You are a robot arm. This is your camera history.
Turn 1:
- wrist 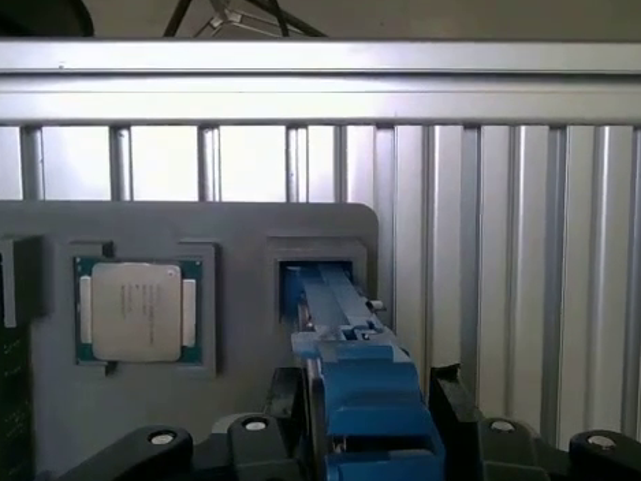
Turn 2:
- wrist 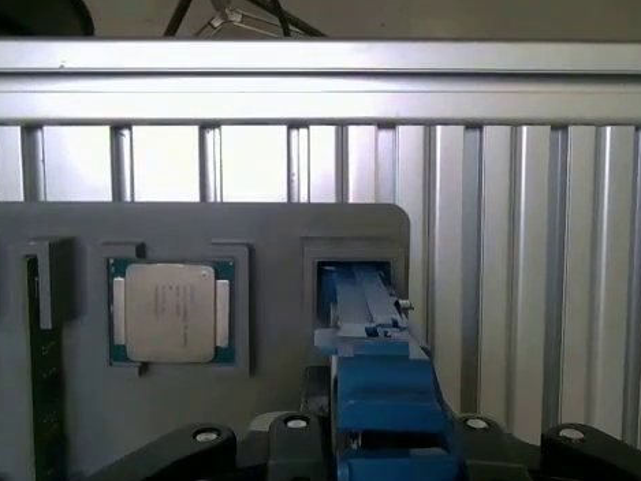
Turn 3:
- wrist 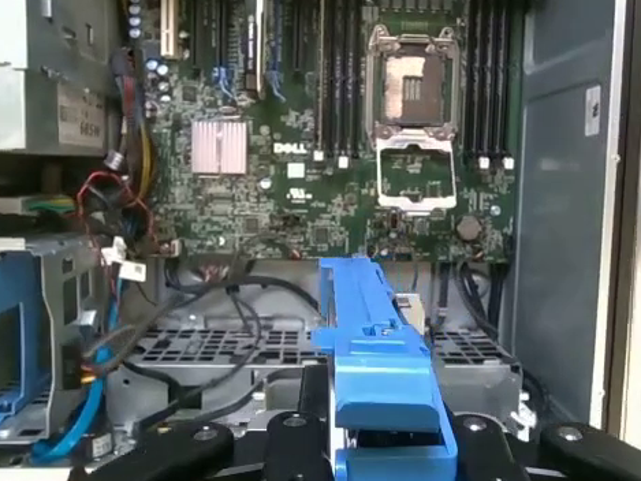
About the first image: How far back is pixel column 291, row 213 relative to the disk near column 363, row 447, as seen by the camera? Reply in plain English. Close to 13.5 cm.
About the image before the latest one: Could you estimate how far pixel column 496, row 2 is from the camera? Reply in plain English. The camera is 101.4 cm from pixel column 496, row 2.
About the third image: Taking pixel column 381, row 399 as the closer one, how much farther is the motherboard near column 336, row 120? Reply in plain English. My estimate is 34.8 cm.
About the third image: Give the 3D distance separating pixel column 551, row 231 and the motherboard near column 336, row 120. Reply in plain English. I get 19.0 cm.
